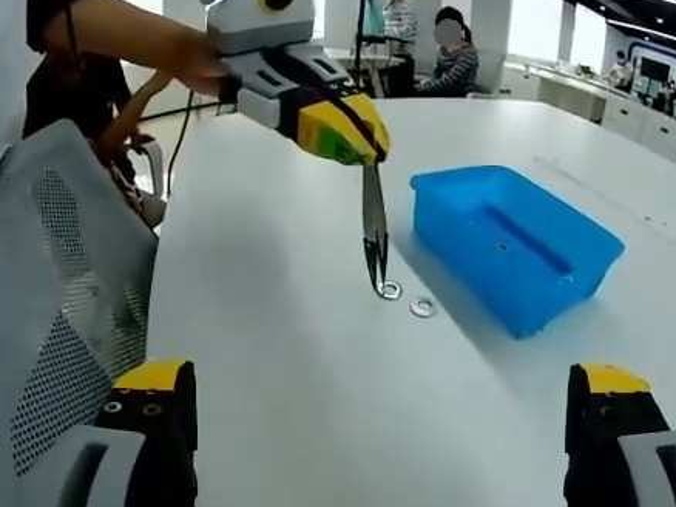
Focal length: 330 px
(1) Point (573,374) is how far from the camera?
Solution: About 9.0 centimeters from the camera.
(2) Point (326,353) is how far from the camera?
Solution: About 20.1 centimeters from the camera.
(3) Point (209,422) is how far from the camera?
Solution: About 16.0 centimeters from the camera.
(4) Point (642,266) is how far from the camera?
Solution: About 23.5 centimeters from the camera.
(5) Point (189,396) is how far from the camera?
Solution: About 9.4 centimeters from the camera.
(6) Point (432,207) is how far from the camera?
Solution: About 25.8 centimeters from the camera.
